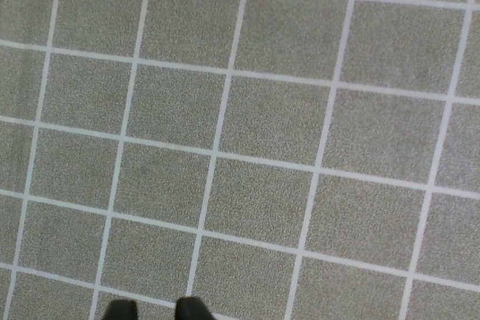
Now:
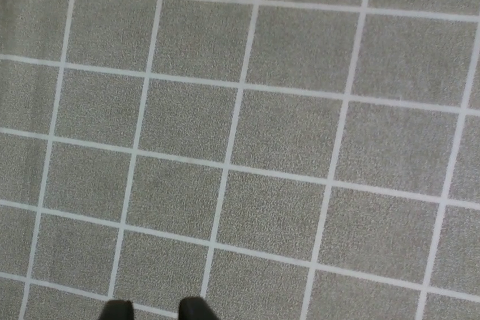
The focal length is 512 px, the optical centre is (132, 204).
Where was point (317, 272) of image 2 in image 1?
[304, 259]
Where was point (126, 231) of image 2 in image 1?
[113, 219]
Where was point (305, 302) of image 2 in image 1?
[292, 289]
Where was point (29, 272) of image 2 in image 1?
[16, 260]
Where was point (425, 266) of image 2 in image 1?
[412, 253]
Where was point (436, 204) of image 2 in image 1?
[423, 191]
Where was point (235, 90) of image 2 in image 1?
[223, 76]
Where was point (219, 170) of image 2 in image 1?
[207, 157]
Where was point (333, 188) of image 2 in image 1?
[320, 176]
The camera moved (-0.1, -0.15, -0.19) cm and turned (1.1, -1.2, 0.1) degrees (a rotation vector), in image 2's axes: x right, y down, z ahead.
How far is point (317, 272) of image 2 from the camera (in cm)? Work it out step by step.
In image 1: (304, 259)
Lens distortion: small
With the camera's turn undone = (304, 259) rotated by (-1.1, 1.2, -0.1) degrees = (317, 269)
Shift in y = 269 − 272 = -3 px, too small to triangulate
Depth by eye ≈ 24.7 cm
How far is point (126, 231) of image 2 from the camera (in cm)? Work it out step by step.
In image 1: (113, 219)
Lens distortion: small
With the camera's turn undone = (113, 219) rotated by (-1.1, 1.2, -0.1) degrees = (124, 229)
Shift in x = 124 − 126 = -2 px, too small to triangulate
Depth by eye ≈ 27.3 cm
